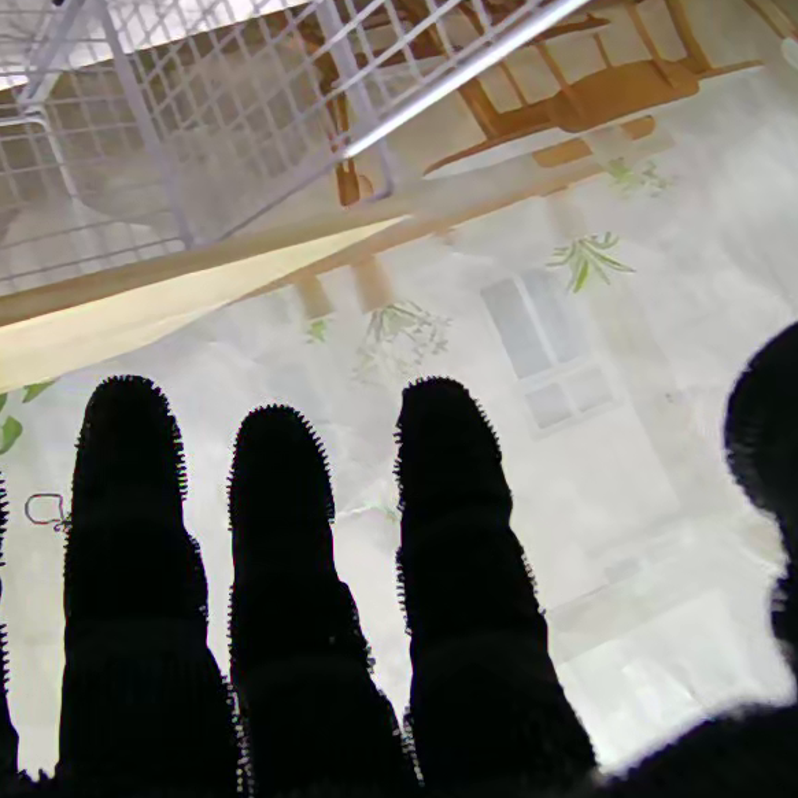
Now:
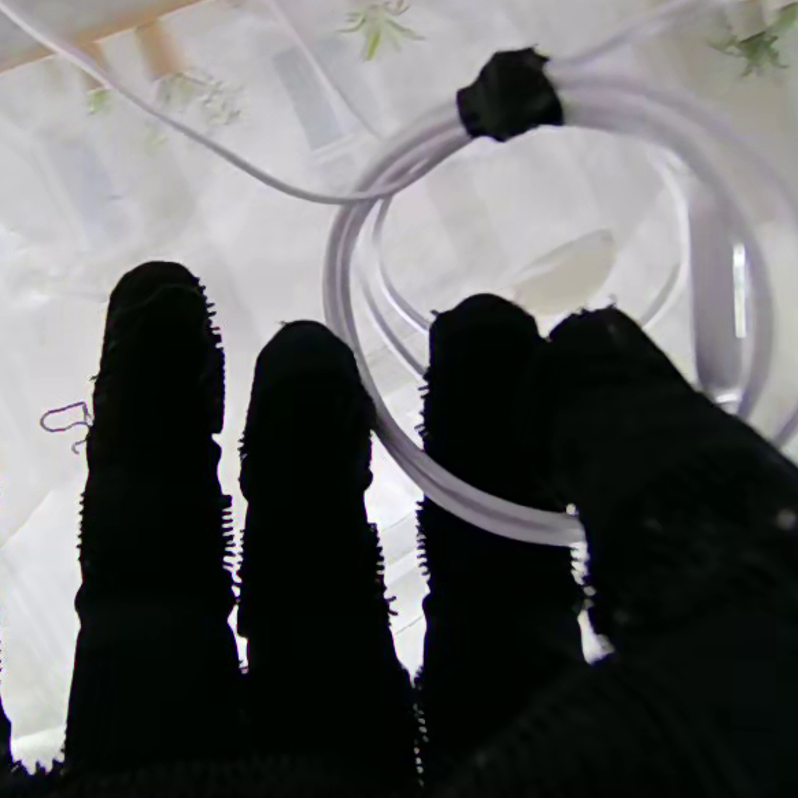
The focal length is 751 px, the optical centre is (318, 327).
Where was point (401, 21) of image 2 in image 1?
[608, 254]
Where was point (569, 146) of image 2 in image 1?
hidden
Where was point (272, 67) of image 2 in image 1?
[480, 299]
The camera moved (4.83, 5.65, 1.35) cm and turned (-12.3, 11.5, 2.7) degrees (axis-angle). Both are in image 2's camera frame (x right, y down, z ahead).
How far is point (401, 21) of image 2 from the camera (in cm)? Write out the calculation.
Match in image 1: (608, 254)
Lens distortion: small
Without the rotation = (608, 254) rotated by (12.3, -11.5, -2.7) degrees = (446, 83)
Shift in y = 83 − 21 = 62 px
Pixels from centre = 83 − 327 = -244 px
Depth = (focal length × move down − pixels from centre × move ahead) / shift = (751 × 5.65 − (-244) × 1.35) / 62 = (4243.15 − (-329.4)) / 62 = 4572.55 / 62 = 73.8 cm
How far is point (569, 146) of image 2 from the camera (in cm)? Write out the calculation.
Match in image 1: hidden, so can't triangulate
Estimated depth ≈ 79.3 cm
